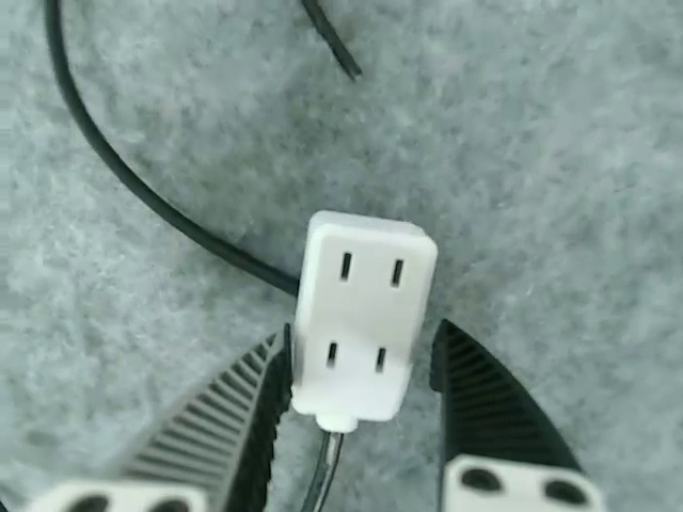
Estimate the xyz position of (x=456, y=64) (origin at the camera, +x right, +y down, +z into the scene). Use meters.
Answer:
(0.034, -0.053, 0.134)

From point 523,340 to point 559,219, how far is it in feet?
0.132

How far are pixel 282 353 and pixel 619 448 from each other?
125 mm

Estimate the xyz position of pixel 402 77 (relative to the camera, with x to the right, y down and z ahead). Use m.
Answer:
(0.020, -0.050, 0.136)

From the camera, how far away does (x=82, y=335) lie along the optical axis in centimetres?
16.4

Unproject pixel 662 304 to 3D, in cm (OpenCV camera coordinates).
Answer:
(10.1, 1.5, 14.9)

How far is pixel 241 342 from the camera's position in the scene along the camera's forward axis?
162mm

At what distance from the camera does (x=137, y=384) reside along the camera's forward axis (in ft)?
0.553

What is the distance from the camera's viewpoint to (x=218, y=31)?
5.29 inches

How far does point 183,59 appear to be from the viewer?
137 millimetres

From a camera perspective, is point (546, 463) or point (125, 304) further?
point (125, 304)

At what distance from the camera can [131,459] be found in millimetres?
84

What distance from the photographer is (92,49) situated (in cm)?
13.8

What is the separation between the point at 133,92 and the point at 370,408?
0.111m

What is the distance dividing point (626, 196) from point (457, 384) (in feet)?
0.279

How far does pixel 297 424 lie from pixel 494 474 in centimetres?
9.7

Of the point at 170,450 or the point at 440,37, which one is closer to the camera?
the point at 170,450

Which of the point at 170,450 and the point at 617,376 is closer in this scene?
the point at 170,450

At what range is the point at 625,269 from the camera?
0.147 m

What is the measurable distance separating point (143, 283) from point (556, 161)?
13.2 cm

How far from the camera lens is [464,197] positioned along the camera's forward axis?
0.144 metres
